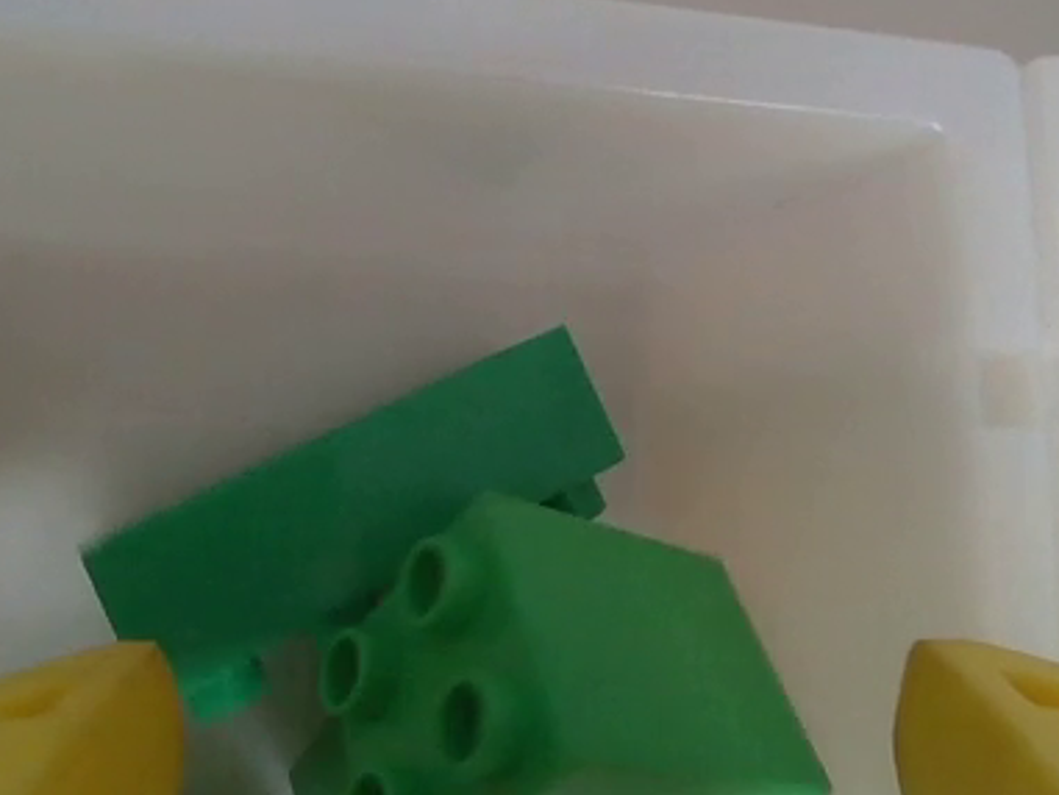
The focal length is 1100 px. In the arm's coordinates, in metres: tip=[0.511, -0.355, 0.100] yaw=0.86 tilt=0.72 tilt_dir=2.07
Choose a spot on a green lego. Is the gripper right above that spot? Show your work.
Green lego: at (290, 546)
Going straight down, the gripper lands at: (518, 691)
Error right in the image ≈ -0.017 m
Error up in the image ≈ 0.013 m
Image right, in the arm's axes = (cos(yaw), sin(yaw)) = (cos(0.86), sin(0.86)) = (0.652, 0.758)
Image up, in the arm's axes = (-sin(yaw), cos(yaw)) = (-0.758, 0.652)
Move = error right × image right + error up × image up = -0.017 × (0.652, 0.758) + 0.013 × (-0.758, 0.652) = (-0.021, -0.004) m
New position = tip + move = (0.511, -0.355) + (-0.021, -0.004) = (0.490, -0.359) m
Distance to move = √((-0.021)² + (-0.004)²) = 0.021 m
Lined up (within 0.02 m)? 0.021 ≥ 0.02, so no
